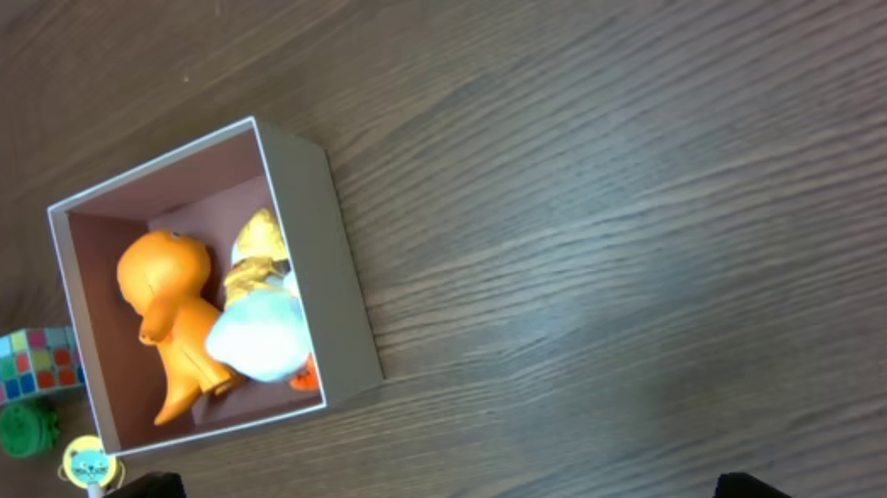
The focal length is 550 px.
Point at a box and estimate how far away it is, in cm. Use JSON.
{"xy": [216, 188], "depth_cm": 45.5}
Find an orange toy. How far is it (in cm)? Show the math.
Location: (163, 268)
Edges: (154, 233), (197, 397)
Size in pixels = sqrt((197 - 154)**2 + (397 - 233)**2) = 170 px
Physical size ~ 13.2 cm
Distance = focal length * physical size / size in pixels = 550 * 13.2 / 170 = 42.7 cm
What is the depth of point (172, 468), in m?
0.49
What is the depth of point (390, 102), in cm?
41.6
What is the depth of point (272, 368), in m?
0.38
